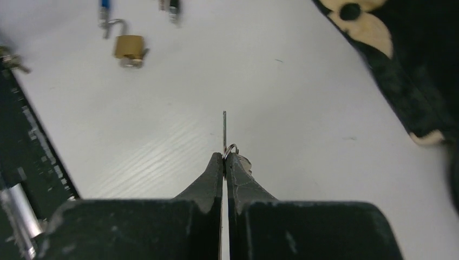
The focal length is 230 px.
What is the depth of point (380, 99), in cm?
30.0
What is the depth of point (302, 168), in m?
0.280
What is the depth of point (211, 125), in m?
0.297
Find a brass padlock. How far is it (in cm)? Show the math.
Location: (129, 51)
Opposite edges: (114, 47), (143, 38)
Size in the image = √((143 - 114)² + (47 - 38)²) = 30 px
True size ≈ 4.0 cm
Distance from the camera = focal length · true size / size in the image = 230 · 4.0 / 30 = 30.7 cm
